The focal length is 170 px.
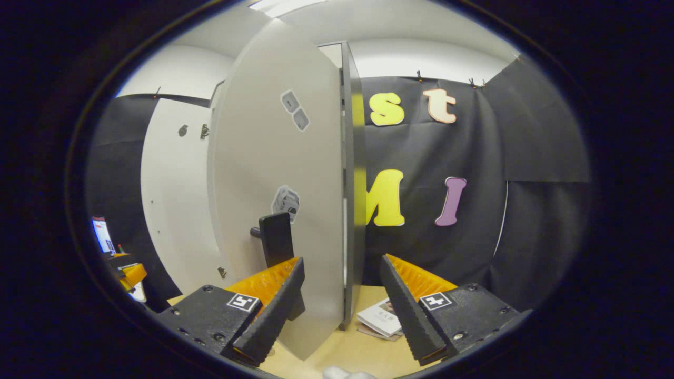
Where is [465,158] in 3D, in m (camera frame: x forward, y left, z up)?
(0.645, -0.648, 0.201)

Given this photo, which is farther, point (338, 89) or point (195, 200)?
point (195, 200)

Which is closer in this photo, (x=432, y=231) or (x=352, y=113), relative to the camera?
(x=352, y=113)

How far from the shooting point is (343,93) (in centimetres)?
29.1

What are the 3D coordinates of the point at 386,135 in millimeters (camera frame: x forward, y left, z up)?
(785, -253, 334)

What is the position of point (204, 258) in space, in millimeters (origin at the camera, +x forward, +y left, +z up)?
(404, 467, -260)

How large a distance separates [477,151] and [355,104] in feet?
2.432

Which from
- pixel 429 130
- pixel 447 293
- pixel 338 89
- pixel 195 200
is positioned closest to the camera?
pixel 447 293

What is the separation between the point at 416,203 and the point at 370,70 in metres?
0.951

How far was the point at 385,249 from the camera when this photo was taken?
838mm

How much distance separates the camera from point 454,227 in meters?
0.706

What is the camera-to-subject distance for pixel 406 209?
0.779 meters

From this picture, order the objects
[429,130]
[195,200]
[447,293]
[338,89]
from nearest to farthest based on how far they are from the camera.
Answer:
[447,293]
[338,89]
[195,200]
[429,130]

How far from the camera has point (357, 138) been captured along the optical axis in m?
0.337

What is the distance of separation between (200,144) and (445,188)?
104.9cm

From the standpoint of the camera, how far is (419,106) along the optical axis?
0.704 m

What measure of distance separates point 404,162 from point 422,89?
1.709ft

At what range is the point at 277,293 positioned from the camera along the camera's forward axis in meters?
0.082

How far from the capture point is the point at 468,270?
66.4 cm

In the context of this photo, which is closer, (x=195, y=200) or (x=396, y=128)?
(x=195, y=200)

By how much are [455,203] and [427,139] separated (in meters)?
0.395

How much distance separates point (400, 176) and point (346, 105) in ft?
1.849

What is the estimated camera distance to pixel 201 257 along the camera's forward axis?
0.395m
